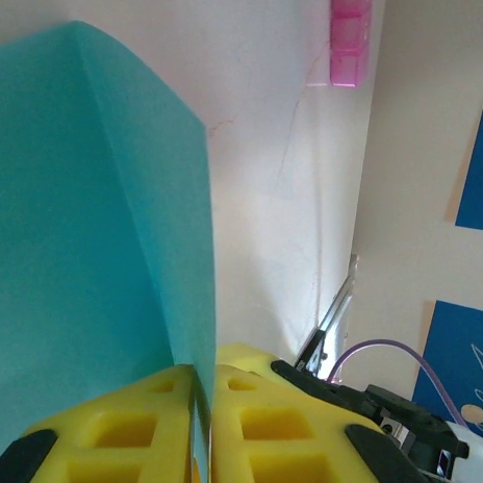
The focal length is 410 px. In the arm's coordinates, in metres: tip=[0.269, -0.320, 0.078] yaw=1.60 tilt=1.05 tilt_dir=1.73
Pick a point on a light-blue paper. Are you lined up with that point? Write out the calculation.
Light-blue paper: at (17, 245)
Where the gripper would land if it went straight down: (26, 318)
Gap right in the image ≈ 0.001 m
Gap up in the image ≈ 0.023 m
Image right, in the arm's axes = (cos(yaw), sin(yaw)) = (cos(1.60), sin(1.60)) = (-0.029, 1.000)
Image up, in the arm's axes = (-sin(yaw), cos(yaw)) = (-1.000, -0.029)
Move = gap right × image right + gap up × image up = 0.001 × (-0.029, 1.000) + 0.023 × (-1.000, -0.029) = (-0.023, 0.000) m
Goal = tip + move = (0.269, -0.320) + (-0.023, 0.000) = (0.246, -0.320) m
Distance to move = √((-0.023)² + 0.000²) = 0.023 m
Lined up (within 0.02 m)? 0.023 ≥ 0.02, so no
